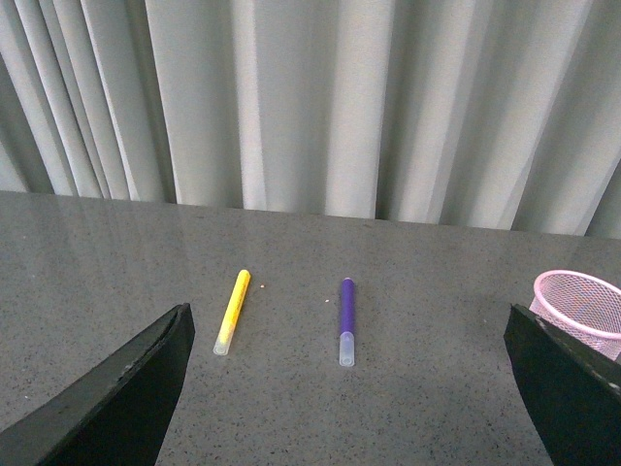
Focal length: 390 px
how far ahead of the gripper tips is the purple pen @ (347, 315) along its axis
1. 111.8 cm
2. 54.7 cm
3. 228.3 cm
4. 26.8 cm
4
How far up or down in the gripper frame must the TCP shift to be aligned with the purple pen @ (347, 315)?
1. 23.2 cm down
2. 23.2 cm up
1
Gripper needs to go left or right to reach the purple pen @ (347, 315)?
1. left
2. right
2
